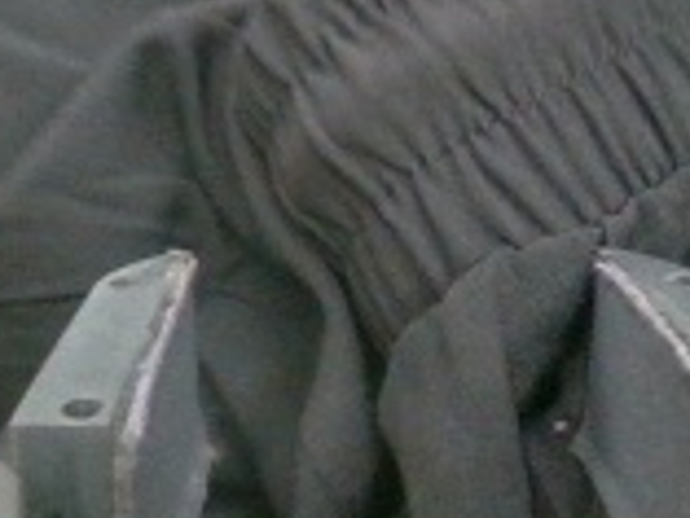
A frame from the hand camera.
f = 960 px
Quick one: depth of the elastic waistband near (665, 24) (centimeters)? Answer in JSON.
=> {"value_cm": 11.4}
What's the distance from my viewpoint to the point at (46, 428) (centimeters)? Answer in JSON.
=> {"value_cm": 7.2}
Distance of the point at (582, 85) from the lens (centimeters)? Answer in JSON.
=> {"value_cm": 10.6}
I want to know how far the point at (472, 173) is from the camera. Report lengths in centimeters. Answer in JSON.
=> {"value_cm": 10.0}
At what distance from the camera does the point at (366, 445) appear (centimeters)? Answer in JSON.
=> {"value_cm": 9.8}
